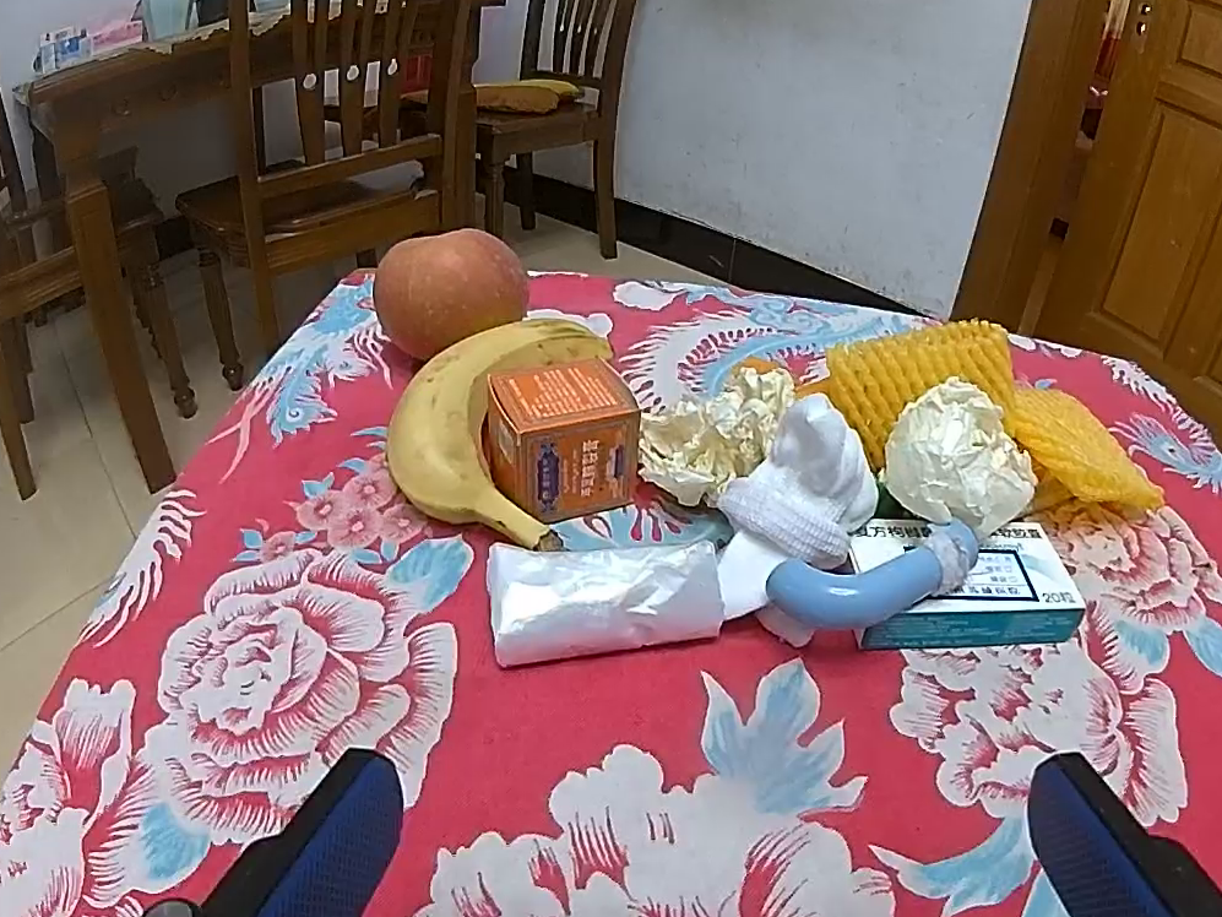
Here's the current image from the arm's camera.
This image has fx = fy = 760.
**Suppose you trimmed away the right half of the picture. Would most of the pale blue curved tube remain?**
No.

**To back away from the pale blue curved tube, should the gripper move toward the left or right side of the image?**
Left.

